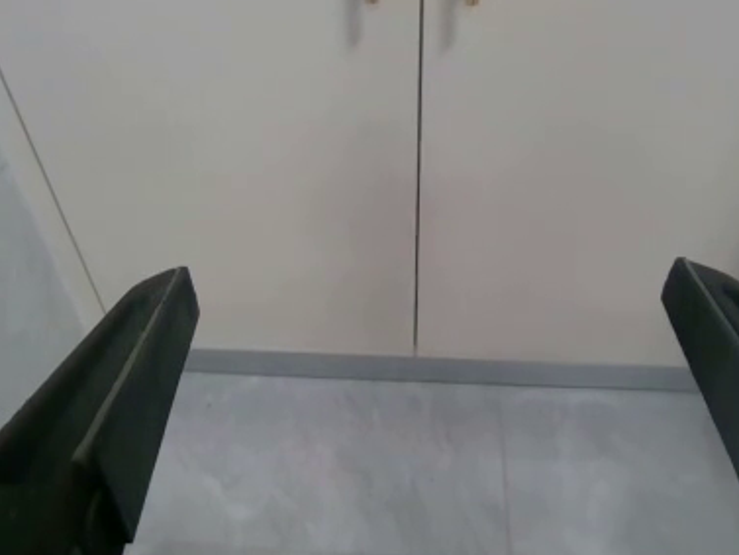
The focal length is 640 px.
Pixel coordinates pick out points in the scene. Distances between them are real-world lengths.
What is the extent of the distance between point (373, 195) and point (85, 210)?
13.26 inches

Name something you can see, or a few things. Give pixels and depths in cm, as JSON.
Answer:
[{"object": "grey tiled floor", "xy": [406, 483], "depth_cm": 88.2}]

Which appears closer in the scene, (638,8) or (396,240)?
(638,8)

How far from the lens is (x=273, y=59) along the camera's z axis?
0.619 m

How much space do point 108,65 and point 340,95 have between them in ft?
0.739

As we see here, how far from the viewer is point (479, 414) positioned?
0.958 metres

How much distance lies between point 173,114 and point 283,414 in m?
0.490

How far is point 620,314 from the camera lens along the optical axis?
812 mm

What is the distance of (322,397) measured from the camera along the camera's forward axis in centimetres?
99.1

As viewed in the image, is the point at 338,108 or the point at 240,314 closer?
the point at 338,108

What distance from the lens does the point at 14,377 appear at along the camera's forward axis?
2.387ft

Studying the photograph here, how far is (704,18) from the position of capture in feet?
1.850

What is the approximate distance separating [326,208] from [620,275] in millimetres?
363

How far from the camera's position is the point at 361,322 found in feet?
2.789

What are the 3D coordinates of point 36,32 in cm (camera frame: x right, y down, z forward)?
(-31.3, -23.0, 61.7)

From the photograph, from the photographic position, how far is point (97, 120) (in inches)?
26.51

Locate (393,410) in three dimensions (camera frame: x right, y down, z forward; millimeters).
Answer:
(36, 205, 971)
